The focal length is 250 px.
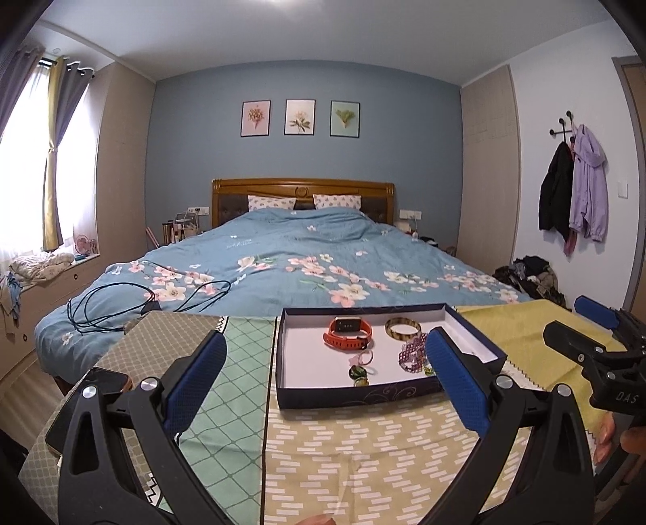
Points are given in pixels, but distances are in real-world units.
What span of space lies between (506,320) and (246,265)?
33.22 inches

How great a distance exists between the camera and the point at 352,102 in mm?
2166

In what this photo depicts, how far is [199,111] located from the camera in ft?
6.799

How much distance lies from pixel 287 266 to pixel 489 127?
2.406 m

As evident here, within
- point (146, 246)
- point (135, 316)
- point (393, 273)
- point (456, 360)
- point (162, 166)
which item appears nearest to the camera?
point (456, 360)

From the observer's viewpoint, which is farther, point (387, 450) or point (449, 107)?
point (449, 107)

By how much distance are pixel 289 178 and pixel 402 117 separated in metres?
1.368

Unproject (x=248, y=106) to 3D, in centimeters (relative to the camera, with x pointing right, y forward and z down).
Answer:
(-79.1, 211.0, -156.9)

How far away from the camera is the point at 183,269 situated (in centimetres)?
94.7

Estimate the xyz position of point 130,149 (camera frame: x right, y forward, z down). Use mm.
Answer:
(-2051, 1811, -1166)

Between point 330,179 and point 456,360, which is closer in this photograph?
point 456,360

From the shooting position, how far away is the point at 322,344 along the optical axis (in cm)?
34.9

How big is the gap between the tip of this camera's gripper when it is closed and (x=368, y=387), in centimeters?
14.1

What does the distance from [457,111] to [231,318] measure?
10.095 ft

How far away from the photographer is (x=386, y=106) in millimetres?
2189

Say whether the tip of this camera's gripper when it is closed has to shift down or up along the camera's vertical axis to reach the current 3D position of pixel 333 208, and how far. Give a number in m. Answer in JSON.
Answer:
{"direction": "up", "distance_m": 0.484}

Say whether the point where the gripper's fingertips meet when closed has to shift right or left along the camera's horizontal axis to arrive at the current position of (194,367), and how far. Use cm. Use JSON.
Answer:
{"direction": "left", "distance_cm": 4.7}

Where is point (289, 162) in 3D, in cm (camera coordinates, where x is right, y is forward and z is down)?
(-35.3, 229.0, -95.9)

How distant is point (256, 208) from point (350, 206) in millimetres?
846

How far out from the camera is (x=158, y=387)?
0.190 feet

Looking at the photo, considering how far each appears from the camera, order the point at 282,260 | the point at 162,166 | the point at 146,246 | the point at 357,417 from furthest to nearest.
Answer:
the point at 146,246
the point at 162,166
the point at 282,260
the point at 357,417

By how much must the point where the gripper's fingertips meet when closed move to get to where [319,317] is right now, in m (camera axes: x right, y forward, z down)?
(-0.011, 0.269, 0.059)

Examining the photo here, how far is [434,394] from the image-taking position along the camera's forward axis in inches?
9.54

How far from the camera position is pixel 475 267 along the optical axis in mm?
2237

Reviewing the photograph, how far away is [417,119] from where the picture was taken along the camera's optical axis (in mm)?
2235

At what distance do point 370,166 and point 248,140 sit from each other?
1261 millimetres

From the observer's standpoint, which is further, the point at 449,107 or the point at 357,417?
the point at 449,107
